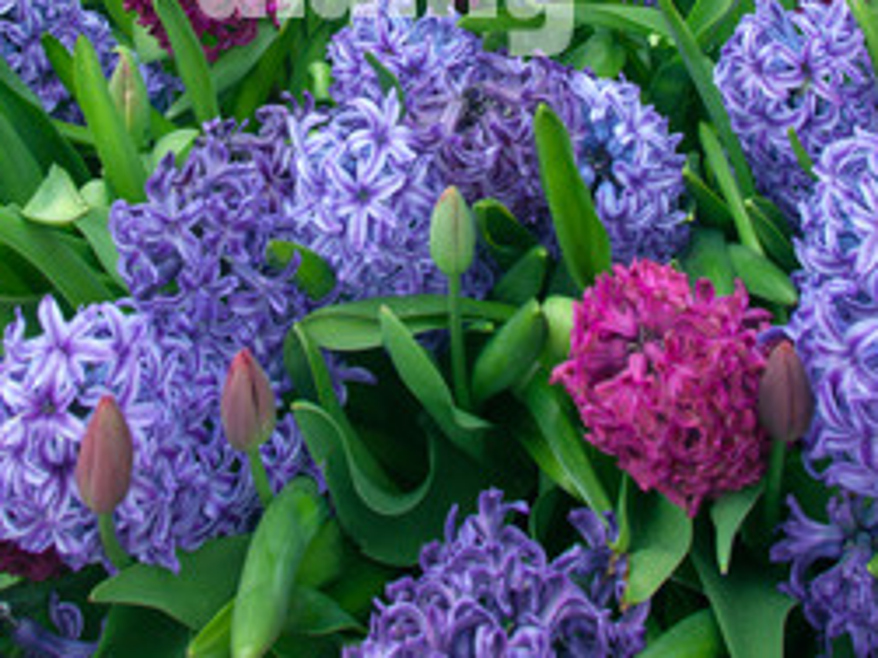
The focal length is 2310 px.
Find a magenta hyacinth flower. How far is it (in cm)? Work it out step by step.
Pixel: (669, 379)
Opposite edges: (617, 267), (722, 491)
Size in the image = √((722 − 617)² + (491 − 267)²) = 247 px
Real size ≈ 10.3 cm
Depth = focal length × real size ÷ size in the image = 2310 × 10.3 ÷ 247 = 96.3 cm
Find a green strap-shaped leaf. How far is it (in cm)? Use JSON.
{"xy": [757, 645], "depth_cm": 98.9}
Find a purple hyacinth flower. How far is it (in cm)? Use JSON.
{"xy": [484, 649], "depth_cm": 94.7}
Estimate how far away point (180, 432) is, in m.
1.02
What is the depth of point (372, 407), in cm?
114.8
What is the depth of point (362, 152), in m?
1.06
